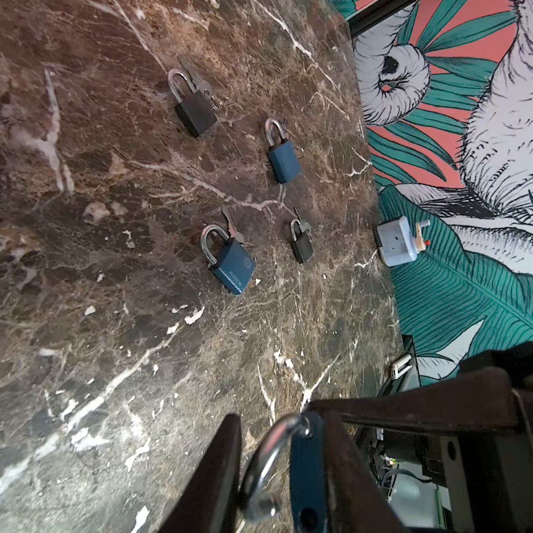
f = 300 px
Which sideways direction, left or right, would bring the gripper nearer to the silver shackle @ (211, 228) as the camera sees it?
left
If the robot's leftward approach in the camera view was meant to end in line with the silver shackle, which error did it make, stopped short or overshot?
stopped short
Viewing the camera frame through a mirror by mistake, on which side of the gripper would the large black padlock @ (196, 109) seem to be, right or left?
right
